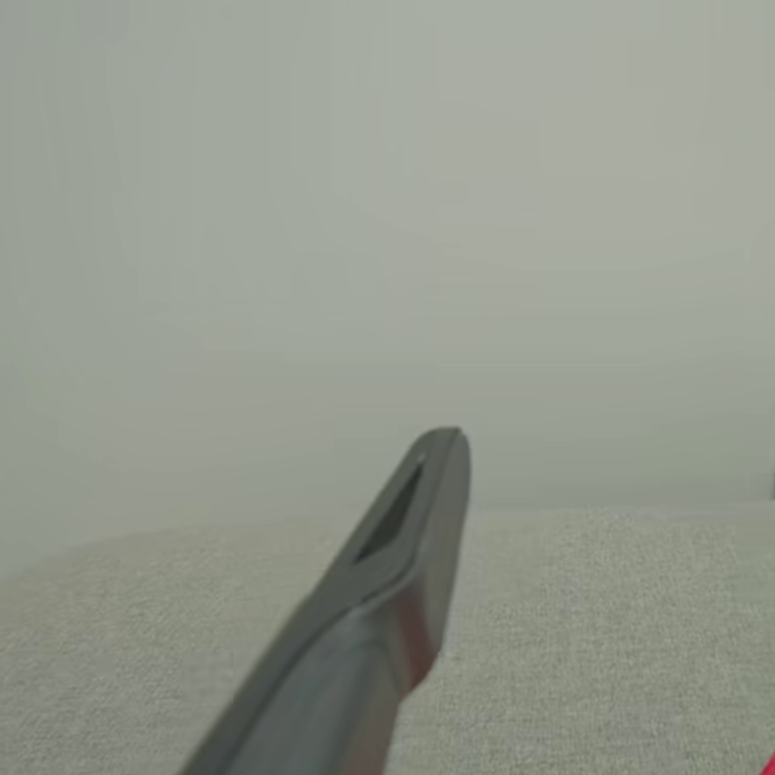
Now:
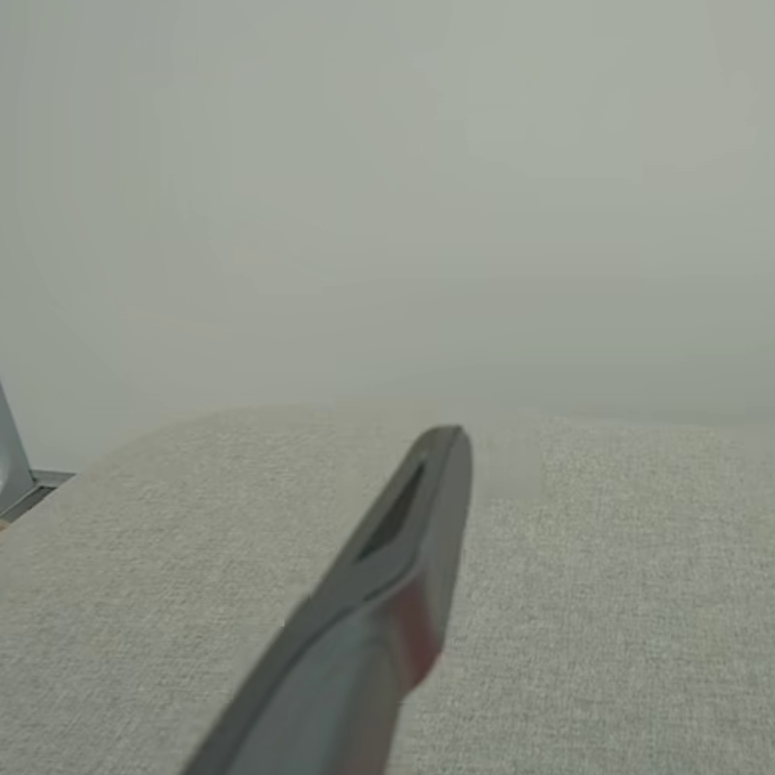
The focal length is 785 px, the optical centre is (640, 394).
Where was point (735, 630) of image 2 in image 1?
[599, 725]
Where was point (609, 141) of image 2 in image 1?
[483, 233]
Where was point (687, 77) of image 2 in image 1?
[553, 168]
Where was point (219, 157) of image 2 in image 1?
[89, 275]
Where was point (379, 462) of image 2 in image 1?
[252, 585]
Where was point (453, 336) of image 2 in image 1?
[345, 432]
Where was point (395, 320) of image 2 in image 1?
[284, 422]
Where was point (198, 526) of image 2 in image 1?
[62, 674]
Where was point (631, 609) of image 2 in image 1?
[498, 715]
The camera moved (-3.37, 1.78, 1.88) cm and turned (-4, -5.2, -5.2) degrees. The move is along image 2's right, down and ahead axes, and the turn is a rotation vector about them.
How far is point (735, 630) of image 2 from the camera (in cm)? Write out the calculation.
In image 1: (599, 725)
Lens distortion: small
With the camera's turn undone = (599, 725) rotated by (4, 5.2, 5.2) degrees = (644, 660)
Shift in x = 644 - 735 = -91 px
Pixels from centre = 644 - 640 = 4 px
Depth = (focal length · move right - pixels from centre · move ahead) / shift = (785 · (-3.37) - 4 · 1.88) / (-91) = (-2645.45 - 7.52) / (-91) = -2652.97 / (-91) = 29.2 cm
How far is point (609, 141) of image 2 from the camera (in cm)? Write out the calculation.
In image 1: (483, 233)
Lens distortion: small
With the camera's turn undone = (483, 233) rotated by (4, 5.2, 5.2) degrees = (572, 167)
Shift in x = 572 - 609 = -37 px
Pixels from centre = 572 - 640 = -68 px
Depth = (focal length · move right - pixels from centre · move ahead) / shift = (785 · (-3.37) - (-68) · 1.88) / (-37) = (-2645.45 - (-127.84)) / (-37) = -2517.61 / (-37) = 68.0 cm
